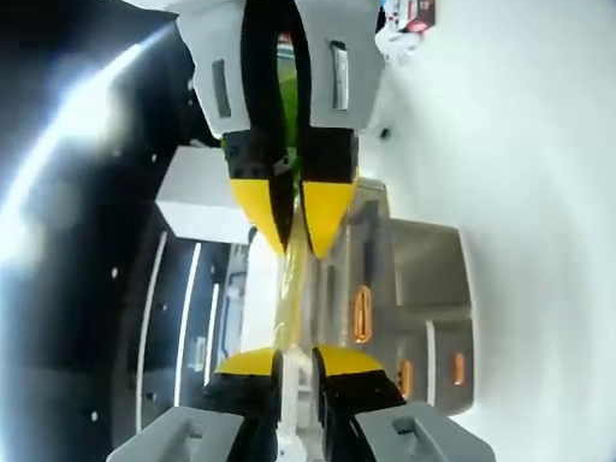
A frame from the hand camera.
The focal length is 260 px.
Query: Looking at this photo, would you say pixel (403,111) is nearer to the camera than pixel (483,244)? (Y/N)
Result: N
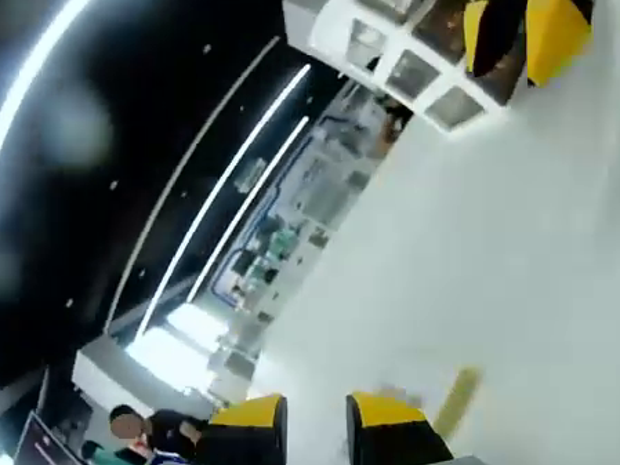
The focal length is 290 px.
Query: Looking at this photo, would you say pixel (547,367) is nearer to the camera than pixel (108,396)? (Y/N)
Result: Y
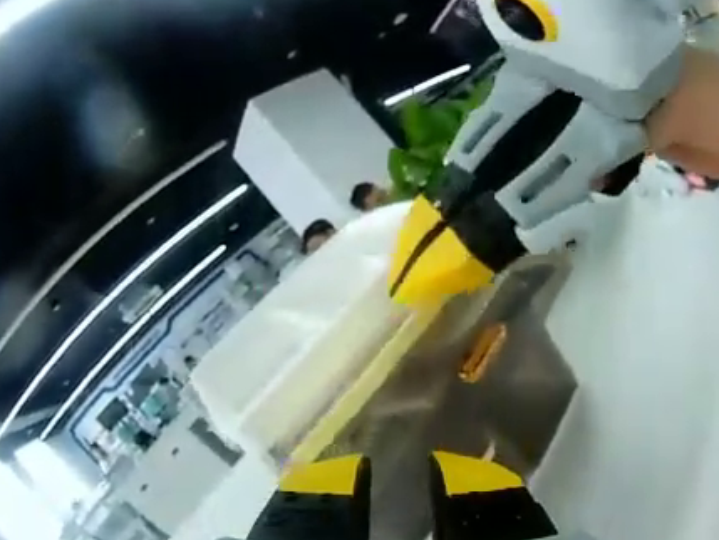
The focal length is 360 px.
Query: Looking at this photo, would you say pixel (652,124) is nearer to the camera than pixel (233,121)? (Y/N)
Result: Y
